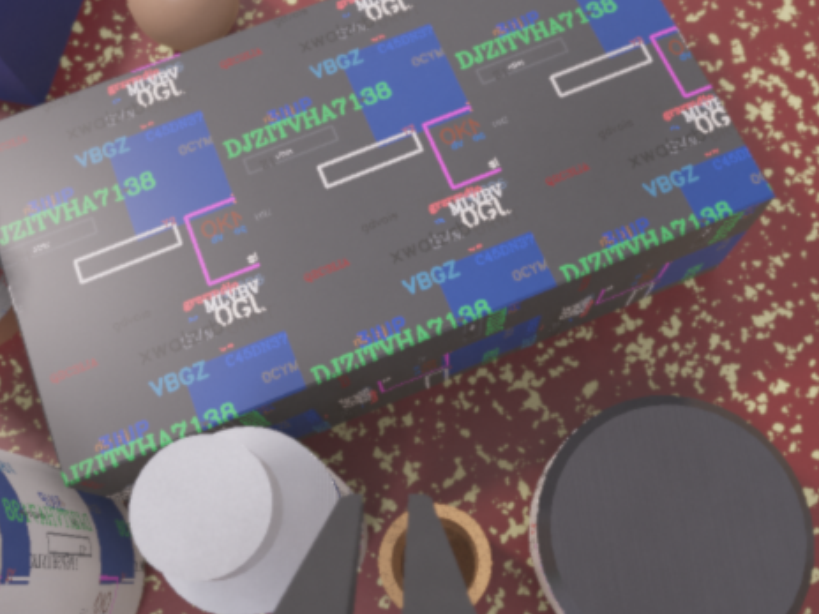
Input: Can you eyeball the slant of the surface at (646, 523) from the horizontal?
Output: 0 degrees
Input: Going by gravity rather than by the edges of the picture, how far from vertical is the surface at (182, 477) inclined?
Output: 90 degrees
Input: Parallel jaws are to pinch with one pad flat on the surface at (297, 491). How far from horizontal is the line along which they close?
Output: 22 degrees
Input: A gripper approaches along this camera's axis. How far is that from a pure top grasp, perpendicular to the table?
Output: 17 degrees
